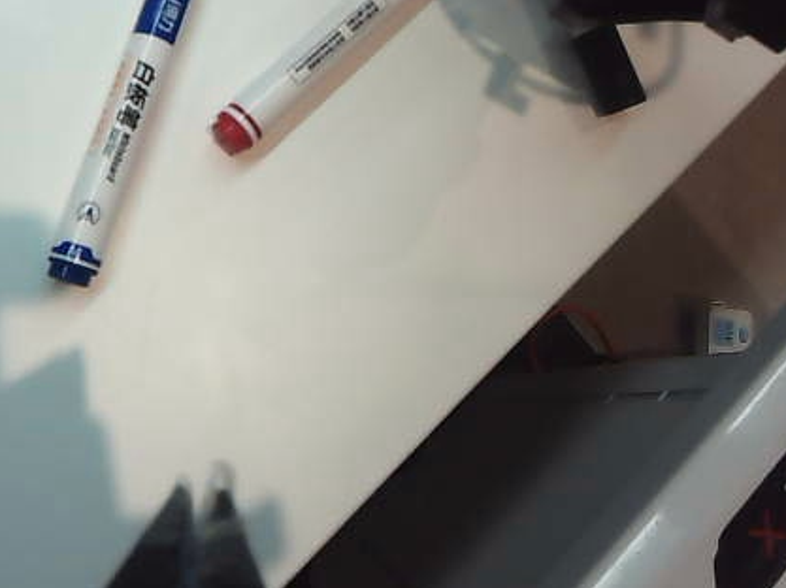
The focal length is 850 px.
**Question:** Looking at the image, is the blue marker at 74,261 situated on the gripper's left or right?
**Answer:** Should be left.

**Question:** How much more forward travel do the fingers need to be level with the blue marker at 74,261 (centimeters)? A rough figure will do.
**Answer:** Approximately 14 cm.

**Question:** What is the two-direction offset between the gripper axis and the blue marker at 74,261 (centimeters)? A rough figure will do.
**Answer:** Move the gripper 5 cm left and 6 cm down.

